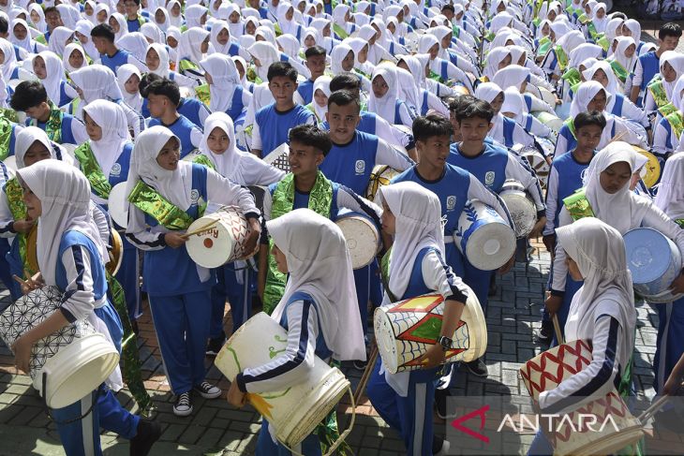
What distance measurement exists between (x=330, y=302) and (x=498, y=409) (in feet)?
6.69

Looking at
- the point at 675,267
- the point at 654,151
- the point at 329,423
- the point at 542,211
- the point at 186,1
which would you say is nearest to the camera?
the point at 329,423

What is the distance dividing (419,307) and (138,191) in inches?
82.4

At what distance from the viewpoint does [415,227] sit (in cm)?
391

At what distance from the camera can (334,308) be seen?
3.46 m

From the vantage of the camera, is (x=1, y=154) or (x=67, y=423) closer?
(x=67, y=423)

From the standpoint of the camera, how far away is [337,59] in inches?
390

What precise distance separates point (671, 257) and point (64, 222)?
11.6ft

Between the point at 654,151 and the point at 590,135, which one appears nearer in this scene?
the point at 590,135

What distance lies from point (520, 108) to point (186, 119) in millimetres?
4042

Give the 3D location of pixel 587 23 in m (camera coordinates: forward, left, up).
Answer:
(19.52, -6.83, 5.67)

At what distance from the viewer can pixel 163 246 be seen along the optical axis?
15.3ft

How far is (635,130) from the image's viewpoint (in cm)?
755

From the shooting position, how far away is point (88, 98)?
317 inches

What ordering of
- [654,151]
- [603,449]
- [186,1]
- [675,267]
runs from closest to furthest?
[603,449] < [675,267] < [654,151] < [186,1]

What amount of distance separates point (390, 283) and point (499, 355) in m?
2.15

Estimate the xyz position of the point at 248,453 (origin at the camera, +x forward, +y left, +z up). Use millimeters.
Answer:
(4504, 597, -1446)

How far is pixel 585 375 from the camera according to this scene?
120 inches

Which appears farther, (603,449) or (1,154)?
(1,154)

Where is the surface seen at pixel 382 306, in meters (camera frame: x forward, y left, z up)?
(3.69, -0.21, -0.41)

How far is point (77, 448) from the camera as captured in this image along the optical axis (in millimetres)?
3881

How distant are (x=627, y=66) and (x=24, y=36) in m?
10.8

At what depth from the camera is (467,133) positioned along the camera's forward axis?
5469mm
